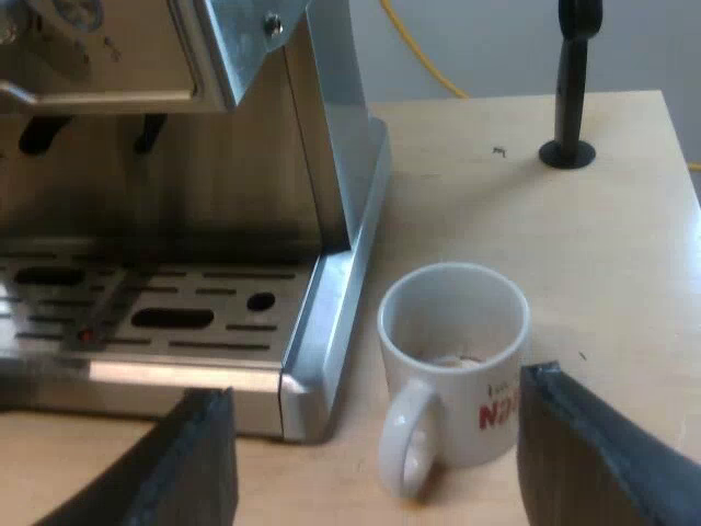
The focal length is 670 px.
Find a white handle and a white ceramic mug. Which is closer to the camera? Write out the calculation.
White handle: pixel (410, 432), depth ≈ 33.3 cm
White ceramic mug: pixel (454, 320), depth ≈ 41.8 cm
Comparison: 33.3 < 41.8
Closer: white handle
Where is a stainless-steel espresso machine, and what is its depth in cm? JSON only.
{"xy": [195, 153], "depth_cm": 43.6}
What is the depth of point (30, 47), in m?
0.289
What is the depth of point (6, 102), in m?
0.305
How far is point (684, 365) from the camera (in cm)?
43.8
